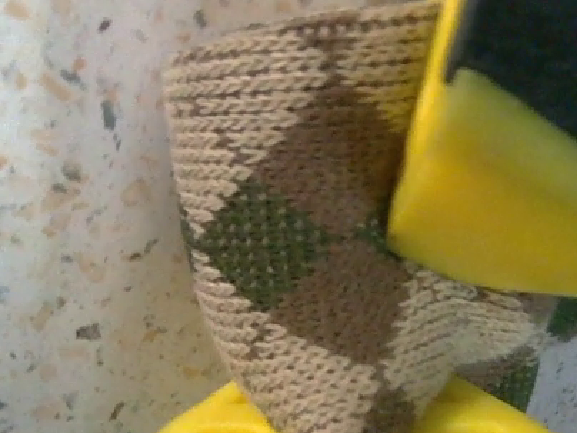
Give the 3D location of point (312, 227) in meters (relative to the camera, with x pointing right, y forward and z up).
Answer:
(0.003, 0.064, -0.001)

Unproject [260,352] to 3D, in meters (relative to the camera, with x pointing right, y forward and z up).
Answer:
(-0.003, 0.067, -0.016)

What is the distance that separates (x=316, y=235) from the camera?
6.4 cm

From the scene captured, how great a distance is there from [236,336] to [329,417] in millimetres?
15

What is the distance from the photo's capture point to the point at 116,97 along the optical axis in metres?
0.082

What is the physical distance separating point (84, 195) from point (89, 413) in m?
0.036

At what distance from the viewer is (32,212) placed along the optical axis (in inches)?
3.21

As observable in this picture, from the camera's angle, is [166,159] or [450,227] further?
[166,159]

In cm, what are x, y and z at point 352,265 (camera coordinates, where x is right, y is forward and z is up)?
(0.7, 6.4, -0.6)

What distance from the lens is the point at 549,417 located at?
5.80 inches

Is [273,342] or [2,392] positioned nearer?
[273,342]

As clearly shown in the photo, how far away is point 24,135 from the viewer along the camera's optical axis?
79 mm

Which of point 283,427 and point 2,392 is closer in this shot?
point 283,427

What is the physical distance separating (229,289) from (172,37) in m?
0.039

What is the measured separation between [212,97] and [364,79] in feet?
0.060

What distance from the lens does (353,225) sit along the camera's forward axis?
6.3cm

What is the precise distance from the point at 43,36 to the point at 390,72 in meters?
0.047

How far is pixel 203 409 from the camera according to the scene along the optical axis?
0.079 m

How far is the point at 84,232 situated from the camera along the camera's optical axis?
0.085m

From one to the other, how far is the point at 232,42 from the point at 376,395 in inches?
1.72

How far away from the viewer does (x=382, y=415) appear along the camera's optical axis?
0.207 ft
